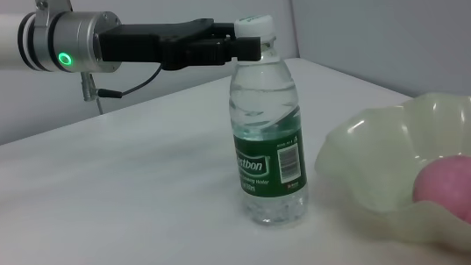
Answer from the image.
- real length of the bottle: 7 in
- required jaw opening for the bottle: 2 in
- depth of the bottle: 17 in
